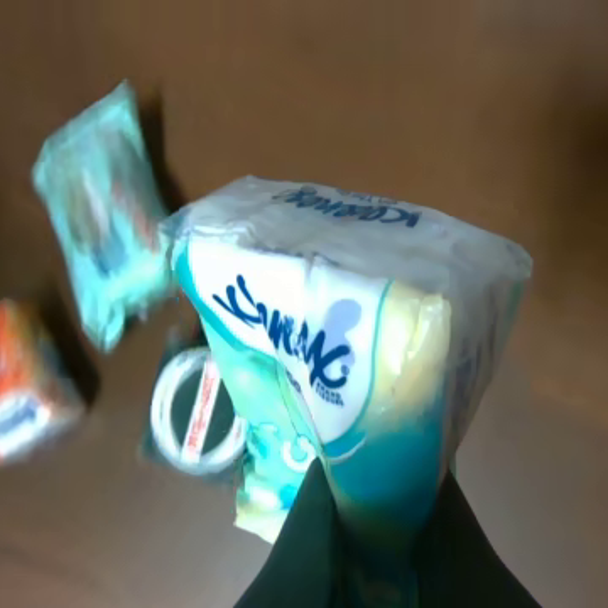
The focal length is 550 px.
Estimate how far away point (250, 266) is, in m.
0.083
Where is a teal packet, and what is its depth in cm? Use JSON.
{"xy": [95, 186], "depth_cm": 28.8}
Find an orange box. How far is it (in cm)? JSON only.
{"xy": [2, 362], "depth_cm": 29.2}
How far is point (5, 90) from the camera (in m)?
0.355
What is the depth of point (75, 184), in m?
0.292
